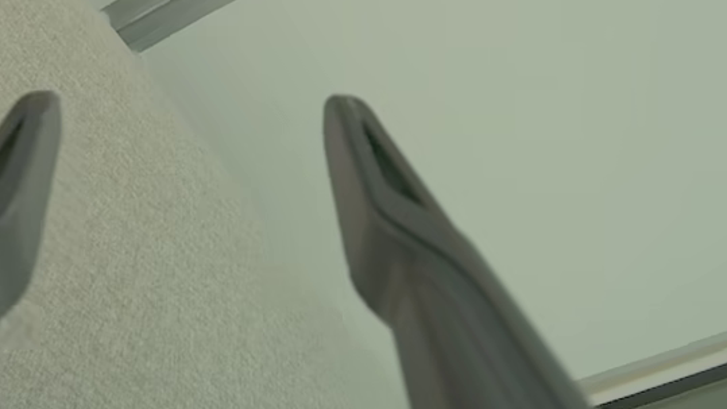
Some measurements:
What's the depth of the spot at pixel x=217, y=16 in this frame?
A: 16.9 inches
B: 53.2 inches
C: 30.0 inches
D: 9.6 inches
C
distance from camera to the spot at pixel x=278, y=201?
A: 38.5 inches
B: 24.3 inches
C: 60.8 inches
A
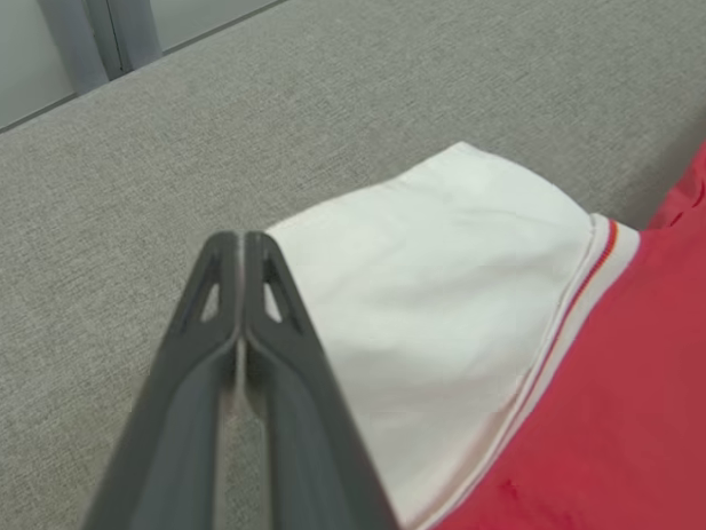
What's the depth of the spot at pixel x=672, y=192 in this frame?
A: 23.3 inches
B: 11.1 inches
B
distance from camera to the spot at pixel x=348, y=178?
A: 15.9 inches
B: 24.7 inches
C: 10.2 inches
C
